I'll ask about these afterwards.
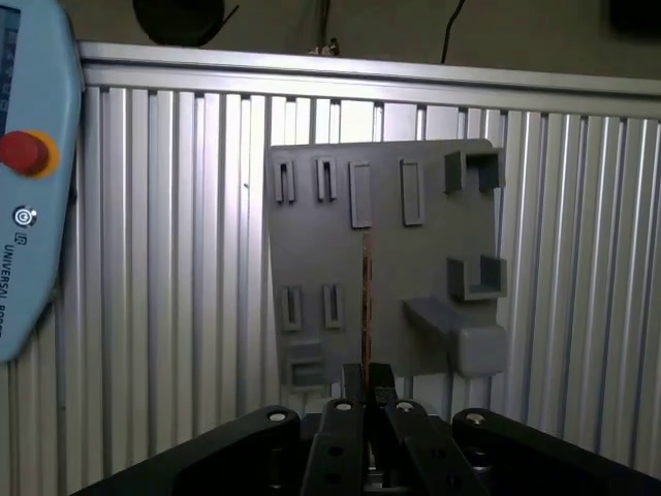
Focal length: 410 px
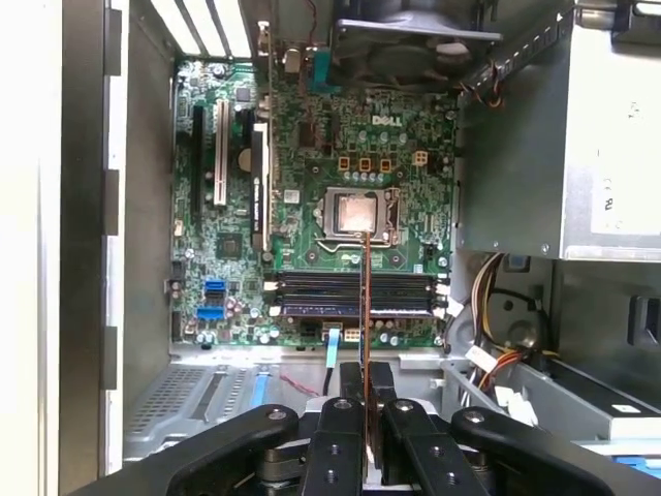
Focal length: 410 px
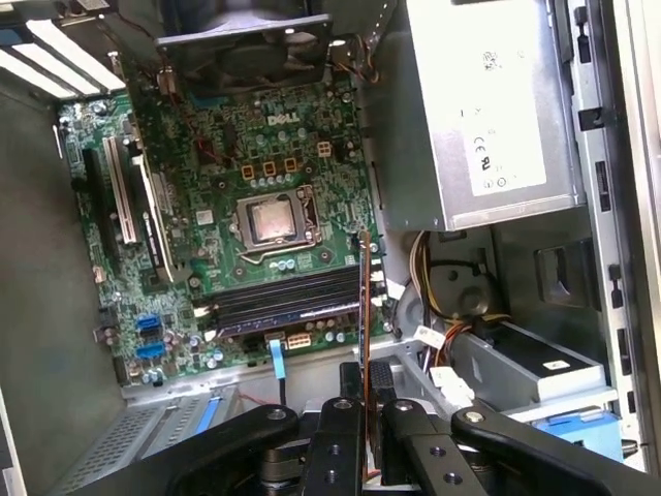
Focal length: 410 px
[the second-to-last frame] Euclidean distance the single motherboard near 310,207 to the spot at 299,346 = 12cm.
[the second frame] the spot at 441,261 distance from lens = 37cm.
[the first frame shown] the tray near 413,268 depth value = 37cm.
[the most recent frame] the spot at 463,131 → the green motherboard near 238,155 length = 20cm.
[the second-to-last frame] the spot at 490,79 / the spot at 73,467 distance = 36cm.
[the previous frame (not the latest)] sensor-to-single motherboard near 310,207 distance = 36cm.
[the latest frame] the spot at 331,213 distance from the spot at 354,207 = 2cm.
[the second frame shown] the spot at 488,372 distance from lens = 35cm.
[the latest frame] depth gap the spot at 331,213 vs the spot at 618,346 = 13cm.
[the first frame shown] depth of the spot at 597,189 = 39cm.
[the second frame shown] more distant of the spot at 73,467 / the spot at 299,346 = The spot at 299,346.
